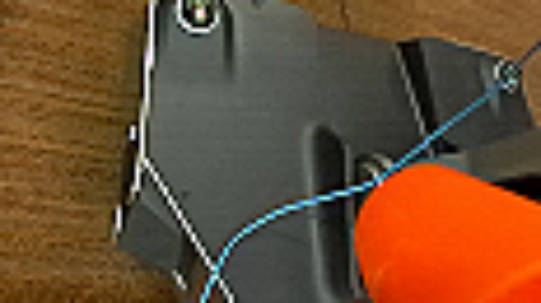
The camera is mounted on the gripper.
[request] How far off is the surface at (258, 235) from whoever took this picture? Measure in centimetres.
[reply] 45.2 centimetres
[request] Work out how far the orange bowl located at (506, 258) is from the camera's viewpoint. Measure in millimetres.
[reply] 113 millimetres
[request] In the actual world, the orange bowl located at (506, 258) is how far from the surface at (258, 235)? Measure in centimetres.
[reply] 35.2 centimetres
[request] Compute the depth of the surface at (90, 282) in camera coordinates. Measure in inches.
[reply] 26.8 inches
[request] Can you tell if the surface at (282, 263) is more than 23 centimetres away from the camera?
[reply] Yes
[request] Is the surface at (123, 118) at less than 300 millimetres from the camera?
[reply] No
